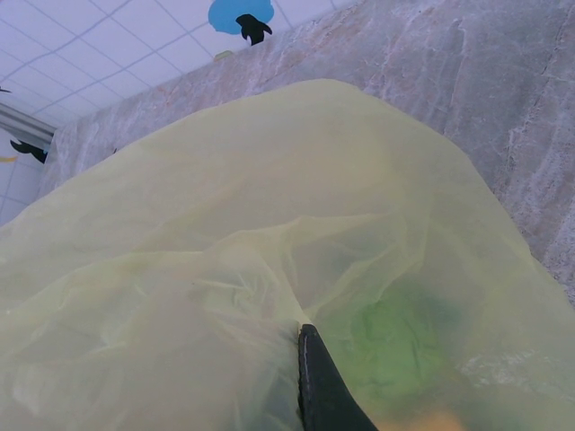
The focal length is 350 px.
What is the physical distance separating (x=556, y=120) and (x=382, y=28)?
0.181 metres

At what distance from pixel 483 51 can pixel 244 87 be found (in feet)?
0.842

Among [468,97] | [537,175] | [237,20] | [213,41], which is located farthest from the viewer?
[213,41]

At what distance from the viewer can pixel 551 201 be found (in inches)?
8.73

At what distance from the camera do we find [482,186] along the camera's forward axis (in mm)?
246

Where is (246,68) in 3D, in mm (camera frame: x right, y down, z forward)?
(-55, -182, 433)

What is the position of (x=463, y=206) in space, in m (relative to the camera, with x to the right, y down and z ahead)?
(0.121, -0.006, 0.247)

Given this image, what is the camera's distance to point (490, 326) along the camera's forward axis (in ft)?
0.705

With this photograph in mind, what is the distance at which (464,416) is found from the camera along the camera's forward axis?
0.662ft

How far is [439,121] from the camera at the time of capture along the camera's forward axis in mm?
278

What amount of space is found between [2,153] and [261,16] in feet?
2.010

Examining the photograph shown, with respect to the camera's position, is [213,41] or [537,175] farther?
[213,41]

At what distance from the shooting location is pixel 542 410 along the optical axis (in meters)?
0.189

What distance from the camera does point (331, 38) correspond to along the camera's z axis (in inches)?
14.54

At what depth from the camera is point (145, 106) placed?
542mm

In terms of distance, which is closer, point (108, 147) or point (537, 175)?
point (537, 175)

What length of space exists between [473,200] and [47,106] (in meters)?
0.760

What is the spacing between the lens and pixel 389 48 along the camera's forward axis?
12.81 inches

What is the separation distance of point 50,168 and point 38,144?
112 mm

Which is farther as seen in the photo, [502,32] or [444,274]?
[502,32]

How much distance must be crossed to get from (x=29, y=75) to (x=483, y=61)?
67.7 centimetres

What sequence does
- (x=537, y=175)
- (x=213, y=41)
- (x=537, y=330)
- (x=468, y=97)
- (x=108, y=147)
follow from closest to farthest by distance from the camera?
(x=537, y=330)
(x=537, y=175)
(x=468, y=97)
(x=213, y=41)
(x=108, y=147)

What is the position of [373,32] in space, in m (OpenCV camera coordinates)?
(0.081, -0.179, 0.341)
